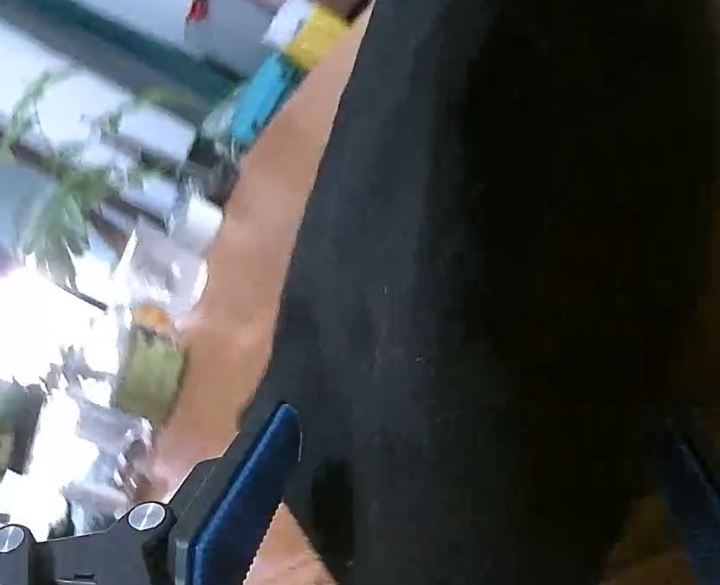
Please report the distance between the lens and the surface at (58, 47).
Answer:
97.0 in.
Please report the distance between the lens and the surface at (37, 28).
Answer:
94.6 in.
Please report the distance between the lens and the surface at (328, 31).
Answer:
86.7 in.
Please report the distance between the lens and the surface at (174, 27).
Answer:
107.4 in.
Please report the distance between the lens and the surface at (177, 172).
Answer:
103.3 in.
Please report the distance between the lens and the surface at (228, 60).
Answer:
110.4 in.
